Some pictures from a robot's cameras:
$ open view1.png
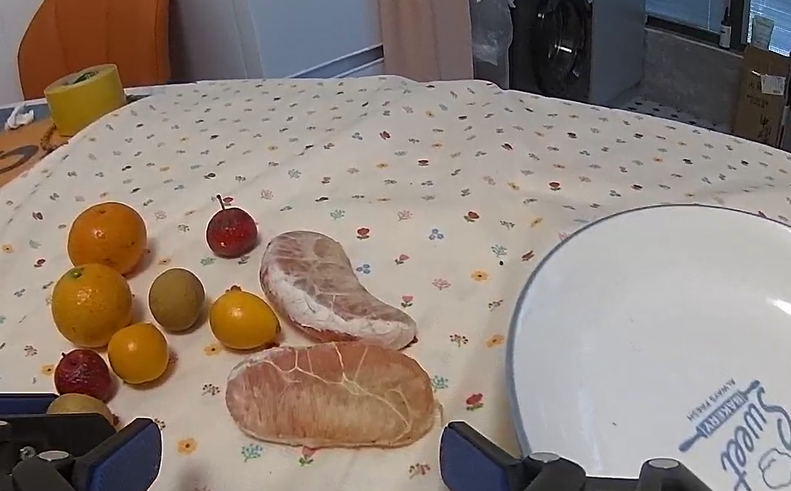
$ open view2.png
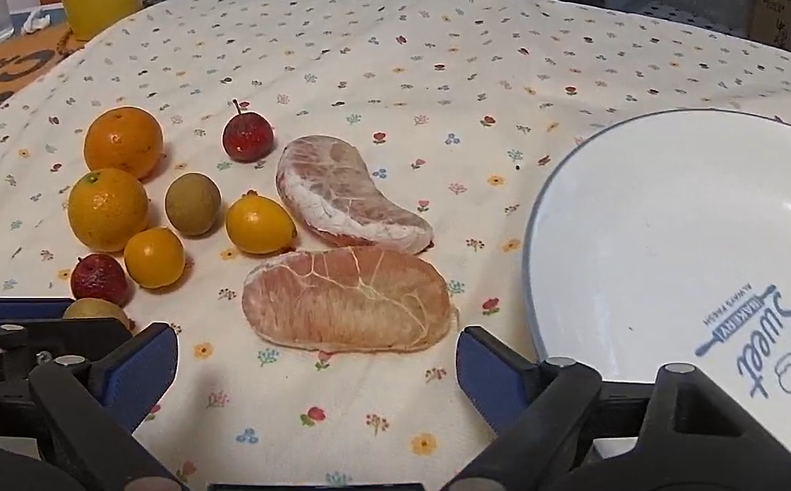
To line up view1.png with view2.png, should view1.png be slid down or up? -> Up
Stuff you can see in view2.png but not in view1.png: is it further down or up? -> Down
